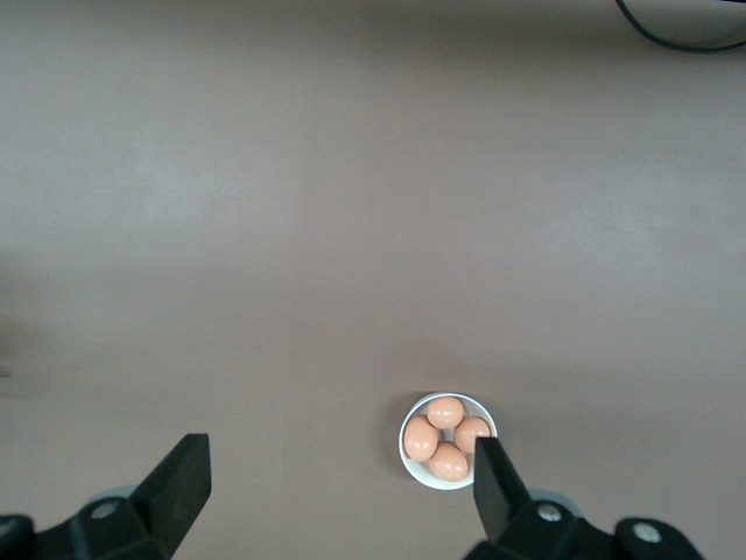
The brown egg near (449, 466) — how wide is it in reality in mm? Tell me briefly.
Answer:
About 42 mm.
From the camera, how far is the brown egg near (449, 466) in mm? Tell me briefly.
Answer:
Approximately 522 mm.
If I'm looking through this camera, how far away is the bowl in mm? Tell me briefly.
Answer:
562 mm or so.
